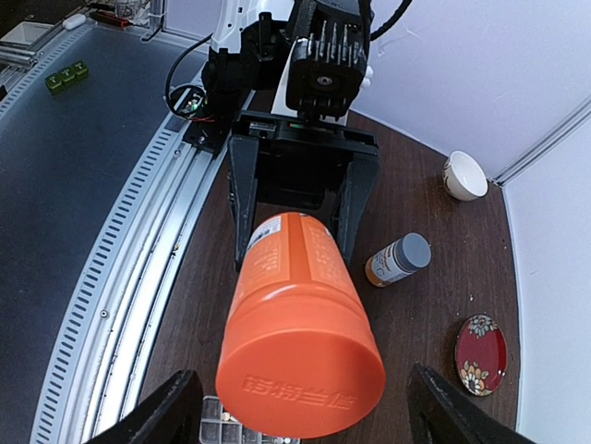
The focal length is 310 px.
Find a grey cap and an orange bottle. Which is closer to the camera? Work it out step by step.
Grey cap: pixel (413, 250), depth ~ 40.8 cm
Orange bottle: pixel (302, 374), depth ~ 7.9 cm
Comparison: 7.9 < 40.8
Closer: orange bottle
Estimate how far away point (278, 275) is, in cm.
10.2
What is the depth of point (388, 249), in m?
0.440
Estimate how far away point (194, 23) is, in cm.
59.4
